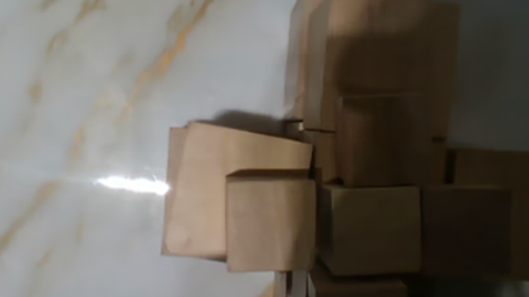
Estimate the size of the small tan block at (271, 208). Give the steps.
Real size ≈ 3.3 cm
Edges: (271, 175), (271, 270)
Apparent size = 270 - 175 = 95 px
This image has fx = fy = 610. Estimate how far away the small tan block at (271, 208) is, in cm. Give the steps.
Distance from the camera = focal length * real size / apparent size = 610 * 3.3 / 95 = 21.2 cm
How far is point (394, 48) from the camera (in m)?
0.228
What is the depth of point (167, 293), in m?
0.339
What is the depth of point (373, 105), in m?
0.213
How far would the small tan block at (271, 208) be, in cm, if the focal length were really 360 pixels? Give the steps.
Distance from the camera = focal length * real size / apparent size = 360 * 3.3 / 95 = 12.5 cm
